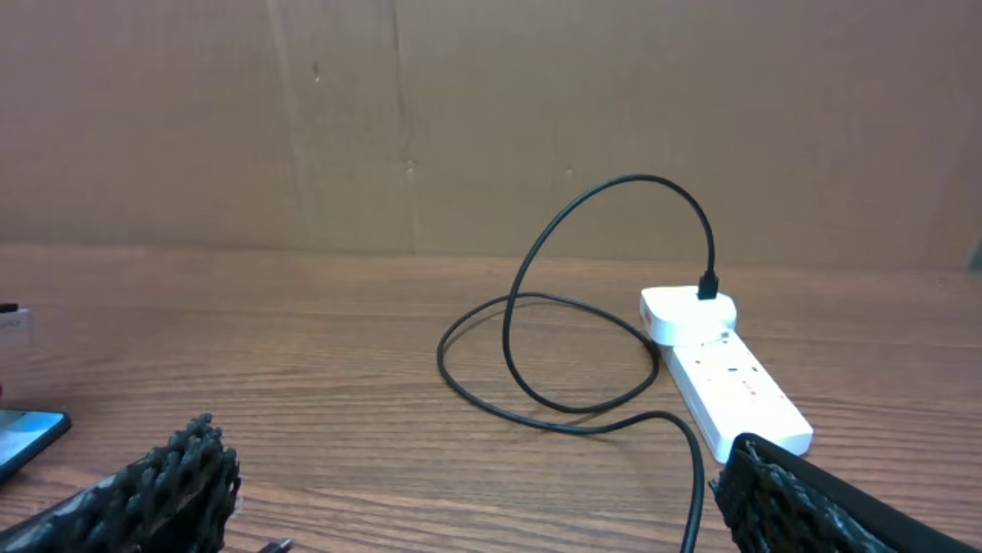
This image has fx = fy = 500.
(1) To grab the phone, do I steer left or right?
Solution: Left.
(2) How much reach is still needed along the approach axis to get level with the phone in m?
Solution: 0.201 m.
